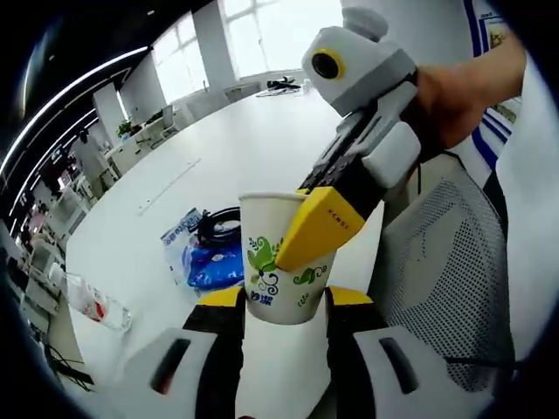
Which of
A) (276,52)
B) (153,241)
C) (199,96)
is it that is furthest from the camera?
(276,52)

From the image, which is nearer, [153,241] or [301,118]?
[153,241]

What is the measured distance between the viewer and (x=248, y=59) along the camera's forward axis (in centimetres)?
210.6

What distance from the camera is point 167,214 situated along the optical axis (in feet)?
1.302

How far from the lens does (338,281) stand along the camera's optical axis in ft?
0.760

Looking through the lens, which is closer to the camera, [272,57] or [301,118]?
[301,118]

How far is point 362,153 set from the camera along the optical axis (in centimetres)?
7.9

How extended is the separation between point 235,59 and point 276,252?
324.1 cm

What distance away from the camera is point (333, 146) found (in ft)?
0.448

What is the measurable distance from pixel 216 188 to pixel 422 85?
43.9 centimetres

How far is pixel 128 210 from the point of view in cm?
45.2

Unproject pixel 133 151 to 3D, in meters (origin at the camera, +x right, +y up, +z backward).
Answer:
(-2.589, 0.972, -2.259)

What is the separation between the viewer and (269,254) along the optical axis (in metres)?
0.099

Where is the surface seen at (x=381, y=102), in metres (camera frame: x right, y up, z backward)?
(0.062, 0.068, -0.093)

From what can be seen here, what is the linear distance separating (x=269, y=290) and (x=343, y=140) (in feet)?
0.372

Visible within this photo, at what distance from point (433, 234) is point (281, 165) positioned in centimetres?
37.2

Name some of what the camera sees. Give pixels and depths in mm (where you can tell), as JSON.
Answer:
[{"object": "white table", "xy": [244, 148], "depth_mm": 568}, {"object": "white paper cup", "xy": [266, 224], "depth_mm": 98}, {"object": "plastic bottle", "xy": [95, 305]}, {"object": "black cable coil", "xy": [219, 229]}, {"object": "blue flowered packet", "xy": [214, 262], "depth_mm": 257}, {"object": "mesh chair", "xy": [445, 279]}]

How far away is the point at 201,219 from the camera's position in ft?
1.028
